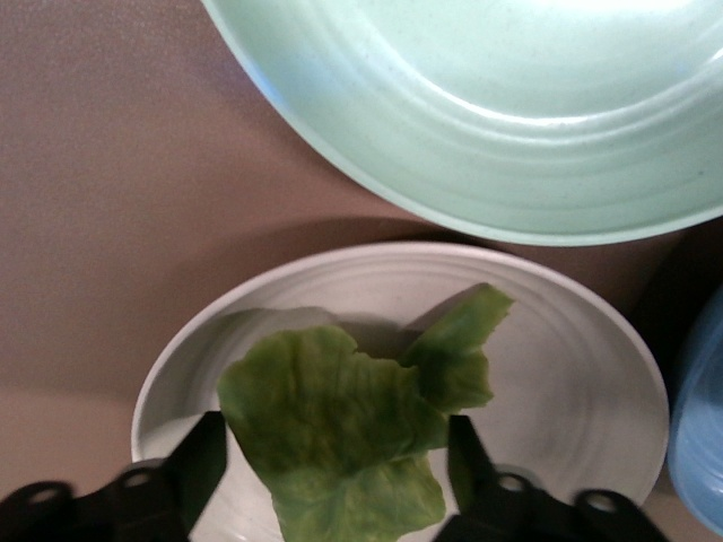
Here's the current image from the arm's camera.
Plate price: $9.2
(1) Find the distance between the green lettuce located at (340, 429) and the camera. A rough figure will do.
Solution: 5 inches, roughly.
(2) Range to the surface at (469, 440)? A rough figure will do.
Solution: Estimated at 5 inches.
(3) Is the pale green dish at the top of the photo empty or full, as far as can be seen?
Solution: The visible part of the pale green dish is empty.
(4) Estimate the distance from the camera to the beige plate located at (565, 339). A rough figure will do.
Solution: The beige plate located at (565, 339) sits about 6 inches away.
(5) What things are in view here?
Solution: Leafy greens, a whitish plate, a pale green dish, part of a blue dish, black gripper fingers
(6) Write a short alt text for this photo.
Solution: A robot gripper reaches over leafy greens on a whitish plate, with a pale green dish and a blue dish nearby.
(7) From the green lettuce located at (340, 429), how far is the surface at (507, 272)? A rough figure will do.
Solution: Around 3 inches, point to point.
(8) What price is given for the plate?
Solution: $9.2
